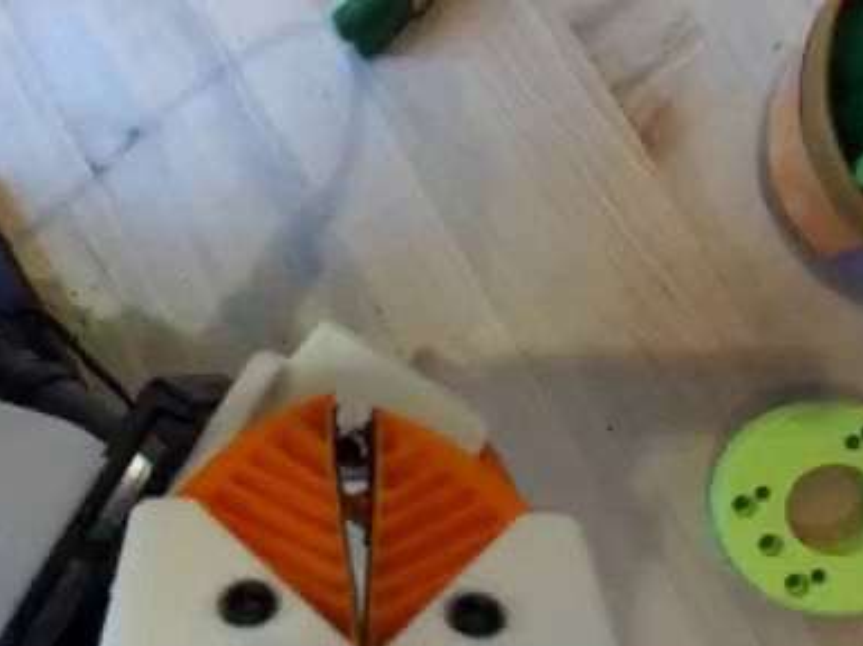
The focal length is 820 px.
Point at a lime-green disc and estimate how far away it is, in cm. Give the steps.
Pixel: (852, 579)
Opposite edges: (832, 402), (832, 613)
Size in pixels = 613 − 402 = 211 px
Actual size ≈ 8.7 cm
Depth = focal length × actual size ÷ size in pixels = 820 × 8.7 ÷ 211 = 33.8 cm
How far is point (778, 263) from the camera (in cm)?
35.4
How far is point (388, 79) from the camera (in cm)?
38.4
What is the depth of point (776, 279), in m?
0.354
